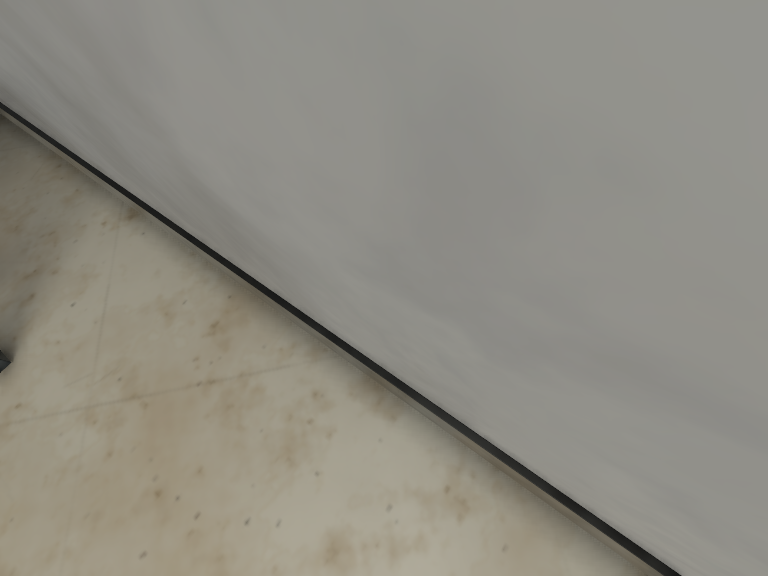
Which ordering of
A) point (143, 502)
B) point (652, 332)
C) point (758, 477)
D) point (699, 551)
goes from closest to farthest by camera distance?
point (652, 332), point (758, 477), point (699, 551), point (143, 502)

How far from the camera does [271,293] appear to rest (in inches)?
19.17

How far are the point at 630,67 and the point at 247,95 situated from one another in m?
0.121

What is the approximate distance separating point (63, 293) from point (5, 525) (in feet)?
1.101

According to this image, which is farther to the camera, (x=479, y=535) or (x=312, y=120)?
(x=479, y=535)

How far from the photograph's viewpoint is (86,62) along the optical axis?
0.676 feet

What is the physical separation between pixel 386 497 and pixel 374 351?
0.207 m

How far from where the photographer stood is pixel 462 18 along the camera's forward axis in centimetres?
6.4

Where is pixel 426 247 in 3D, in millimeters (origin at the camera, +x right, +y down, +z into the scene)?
(17, -16, 137)

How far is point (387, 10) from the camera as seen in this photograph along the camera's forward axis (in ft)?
0.234

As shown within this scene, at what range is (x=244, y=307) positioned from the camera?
56.8 centimetres

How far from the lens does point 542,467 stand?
0.330 metres

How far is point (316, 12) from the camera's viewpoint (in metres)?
0.082

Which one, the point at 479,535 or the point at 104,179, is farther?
the point at 104,179

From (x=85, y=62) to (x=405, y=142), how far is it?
23.2cm

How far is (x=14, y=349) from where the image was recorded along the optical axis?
556mm

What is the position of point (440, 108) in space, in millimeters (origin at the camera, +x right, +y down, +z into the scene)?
(13, -42, 82)

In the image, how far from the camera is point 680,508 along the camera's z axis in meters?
0.195

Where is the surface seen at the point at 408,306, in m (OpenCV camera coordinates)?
(0.014, 0.011, 0.203)

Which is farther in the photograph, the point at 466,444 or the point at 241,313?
the point at 241,313

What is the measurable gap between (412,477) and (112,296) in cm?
56.2

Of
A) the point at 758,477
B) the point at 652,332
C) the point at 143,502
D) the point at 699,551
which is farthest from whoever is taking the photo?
the point at 143,502

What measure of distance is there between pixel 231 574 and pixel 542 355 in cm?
48.3
